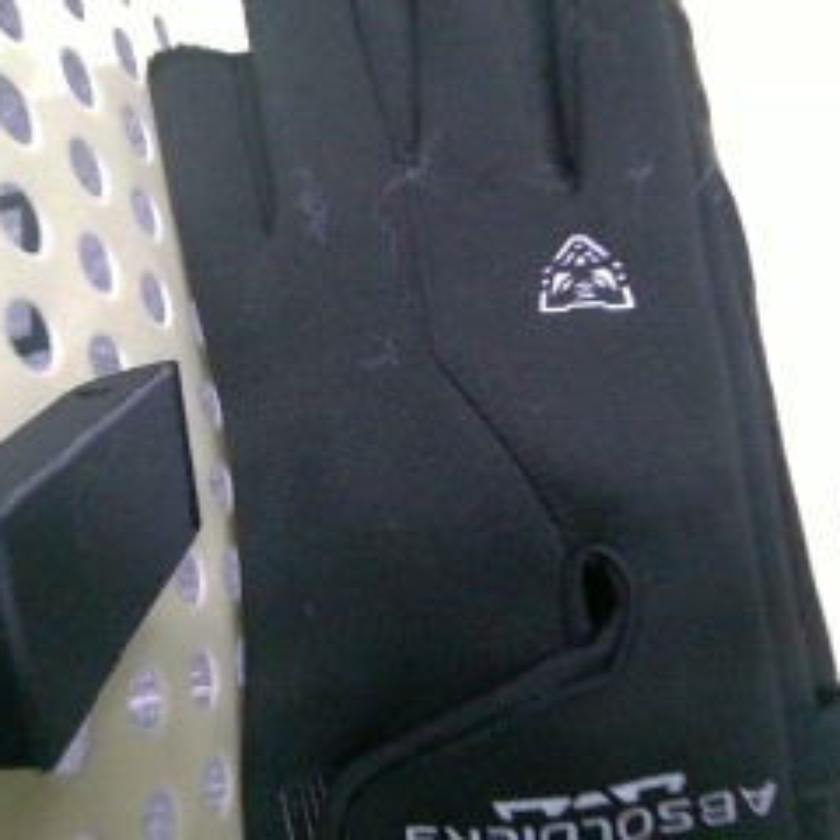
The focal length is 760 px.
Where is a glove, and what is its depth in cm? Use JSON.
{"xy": [540, 659], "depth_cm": 10.9}
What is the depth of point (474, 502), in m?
0.115
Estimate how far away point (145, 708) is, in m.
0.094
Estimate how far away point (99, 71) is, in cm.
12.1
